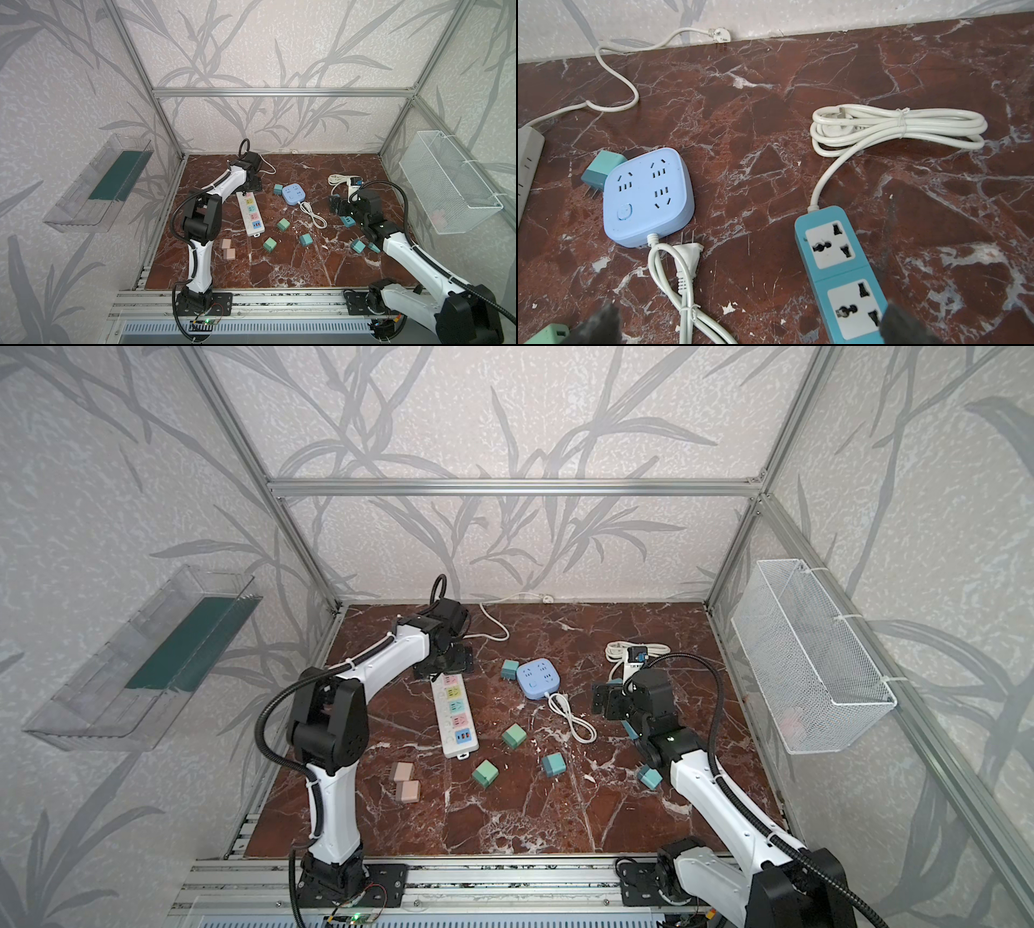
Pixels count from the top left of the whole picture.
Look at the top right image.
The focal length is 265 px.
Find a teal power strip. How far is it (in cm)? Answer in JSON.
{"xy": [833, 250], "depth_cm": 23.1}
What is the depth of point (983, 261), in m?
0.23
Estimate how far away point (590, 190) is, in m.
0.36
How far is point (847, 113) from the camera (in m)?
0.30
